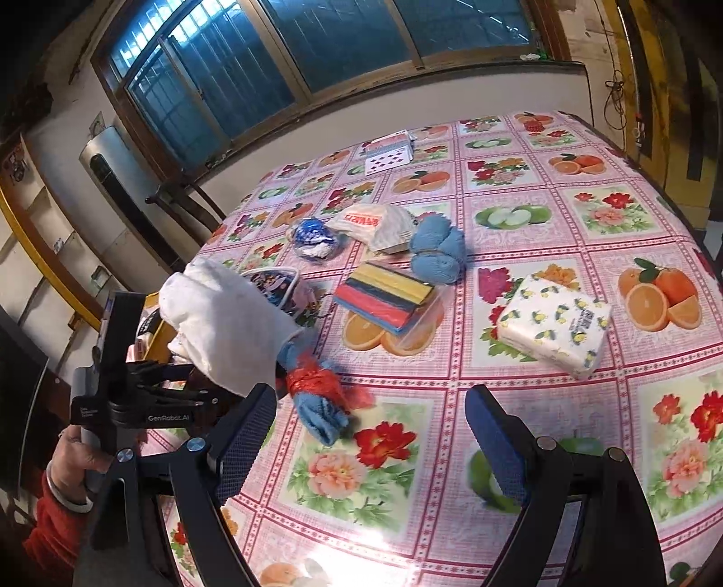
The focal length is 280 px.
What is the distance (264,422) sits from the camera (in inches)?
3.91

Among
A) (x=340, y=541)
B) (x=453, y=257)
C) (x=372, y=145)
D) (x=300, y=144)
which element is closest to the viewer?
(x=340, y=541)

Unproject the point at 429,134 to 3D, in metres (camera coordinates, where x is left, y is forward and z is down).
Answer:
(-0.133, 0.511, -0.386)

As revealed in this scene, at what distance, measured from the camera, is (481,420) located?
0.10 metres

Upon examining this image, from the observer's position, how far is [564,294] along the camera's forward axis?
15.7 cm

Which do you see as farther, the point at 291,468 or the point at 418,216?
the point at 418,216

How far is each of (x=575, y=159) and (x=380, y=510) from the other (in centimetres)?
48.1

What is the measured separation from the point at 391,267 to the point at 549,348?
17.6 cm

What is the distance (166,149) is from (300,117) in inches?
52.69

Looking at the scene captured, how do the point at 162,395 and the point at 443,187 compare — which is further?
the point at 443,187

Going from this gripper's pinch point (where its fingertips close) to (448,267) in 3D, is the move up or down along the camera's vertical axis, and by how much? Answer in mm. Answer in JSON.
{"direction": "up", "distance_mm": 73}

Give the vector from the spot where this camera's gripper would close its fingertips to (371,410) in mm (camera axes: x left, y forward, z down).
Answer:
(-1, 65, 36)

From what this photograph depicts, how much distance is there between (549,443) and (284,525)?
18.4cm

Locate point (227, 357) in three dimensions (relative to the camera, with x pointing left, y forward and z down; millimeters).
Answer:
(92, 162, 30)

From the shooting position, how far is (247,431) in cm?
8.5

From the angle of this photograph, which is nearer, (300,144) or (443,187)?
(443,187)

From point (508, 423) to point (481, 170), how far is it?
0.38 m

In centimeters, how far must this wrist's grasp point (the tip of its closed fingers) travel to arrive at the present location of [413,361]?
8.4

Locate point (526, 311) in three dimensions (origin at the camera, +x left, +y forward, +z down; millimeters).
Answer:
(-105, 164, 0)

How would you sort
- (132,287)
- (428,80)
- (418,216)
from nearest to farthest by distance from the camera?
(418,216) < (428,80) < (132,287)

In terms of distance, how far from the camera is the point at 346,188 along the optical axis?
0.47 m

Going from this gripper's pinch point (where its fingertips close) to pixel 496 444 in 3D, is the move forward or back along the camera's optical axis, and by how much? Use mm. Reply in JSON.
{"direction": "back", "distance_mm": 49}

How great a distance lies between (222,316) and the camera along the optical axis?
0.17m

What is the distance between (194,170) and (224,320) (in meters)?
2.15

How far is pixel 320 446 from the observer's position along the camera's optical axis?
0.19m

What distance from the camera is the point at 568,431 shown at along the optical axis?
126mm

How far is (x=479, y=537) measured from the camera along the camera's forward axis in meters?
0.11
